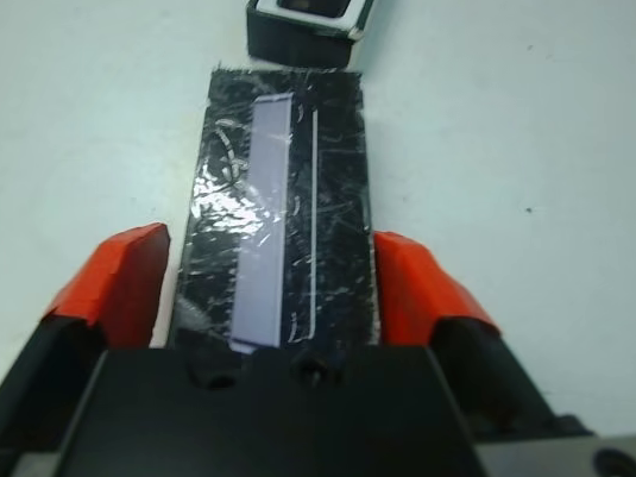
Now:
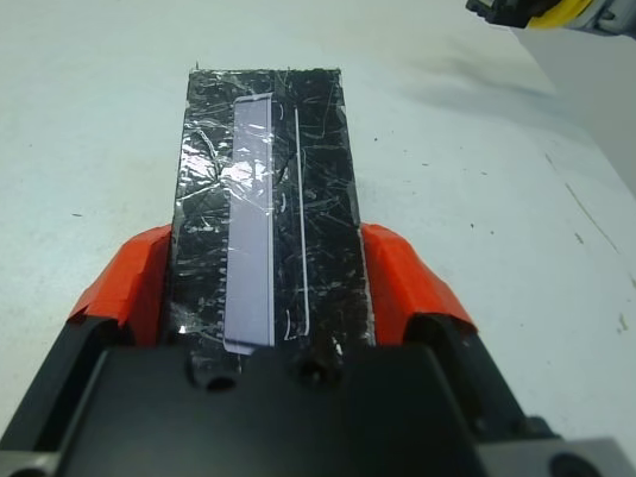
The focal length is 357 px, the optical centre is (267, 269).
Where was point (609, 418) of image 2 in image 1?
[600, 225]
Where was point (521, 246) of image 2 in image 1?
[581, 78]
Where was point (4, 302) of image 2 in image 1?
[110, 68]
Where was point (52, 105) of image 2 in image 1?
out of view
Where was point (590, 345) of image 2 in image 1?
[613, 169]
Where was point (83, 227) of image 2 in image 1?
[168, 24]
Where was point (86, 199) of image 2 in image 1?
[172, 4]
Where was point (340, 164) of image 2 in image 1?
moved
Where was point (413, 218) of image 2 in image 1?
[468, 38]
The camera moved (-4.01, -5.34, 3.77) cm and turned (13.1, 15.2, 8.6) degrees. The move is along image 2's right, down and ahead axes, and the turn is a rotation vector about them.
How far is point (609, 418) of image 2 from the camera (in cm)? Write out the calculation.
In image 1: (600, 225)
Lens distortion: too large to triangulate
Depth by eye ≈ 12.9 cm
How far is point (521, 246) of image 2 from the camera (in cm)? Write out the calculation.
In image 1: (581, 78)
Lens distortion: too large to triangulate
Depth by eye ≈ 17.8 cm
